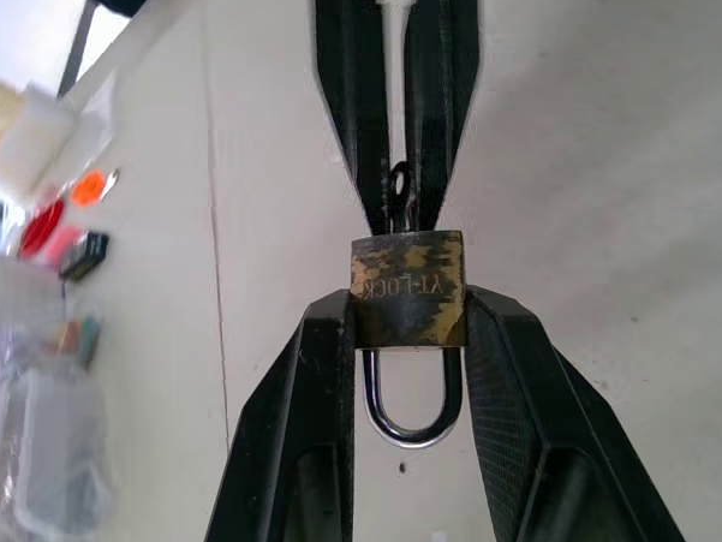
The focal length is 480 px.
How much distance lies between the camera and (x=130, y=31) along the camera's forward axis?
591 mm

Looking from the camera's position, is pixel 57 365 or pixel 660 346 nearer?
pixel 660 346

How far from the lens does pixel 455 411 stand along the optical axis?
93mm

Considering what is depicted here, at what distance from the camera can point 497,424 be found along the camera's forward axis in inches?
2.87

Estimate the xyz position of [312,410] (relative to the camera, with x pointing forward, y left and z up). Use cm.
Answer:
(6.3, 0.6, -1.9)

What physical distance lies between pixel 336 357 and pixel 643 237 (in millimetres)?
122

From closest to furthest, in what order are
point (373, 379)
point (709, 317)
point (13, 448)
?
1. point (373, 379)
2. point (709, 317)
3. point (13, 448)

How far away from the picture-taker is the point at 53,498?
0.245m

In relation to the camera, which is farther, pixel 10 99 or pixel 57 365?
pixel 10 99

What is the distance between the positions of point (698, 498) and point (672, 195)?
3.43 inches

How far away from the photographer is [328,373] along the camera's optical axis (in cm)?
6.9

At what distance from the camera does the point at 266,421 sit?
6.4cm

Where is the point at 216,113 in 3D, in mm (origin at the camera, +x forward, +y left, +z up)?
(354, 109, 119)

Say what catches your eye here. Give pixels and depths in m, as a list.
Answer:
- brass padlock (407, 289): 0.094 m
- key (398, 192): 0.106 m

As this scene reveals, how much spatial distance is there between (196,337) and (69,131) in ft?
1.449

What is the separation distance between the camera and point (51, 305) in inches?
13.22

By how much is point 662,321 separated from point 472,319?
0.083 m

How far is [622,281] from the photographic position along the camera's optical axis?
0.479 ft
